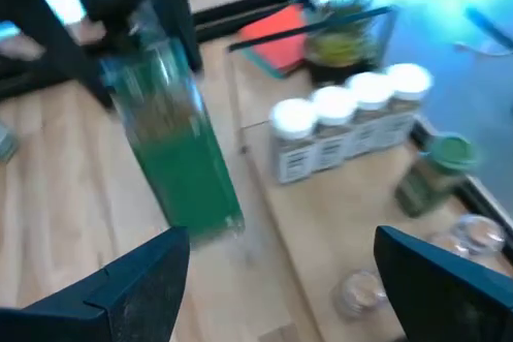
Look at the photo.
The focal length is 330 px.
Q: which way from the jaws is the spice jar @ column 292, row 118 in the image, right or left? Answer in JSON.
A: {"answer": "right"}
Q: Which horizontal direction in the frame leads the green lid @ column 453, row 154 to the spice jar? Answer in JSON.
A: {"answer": "left"}
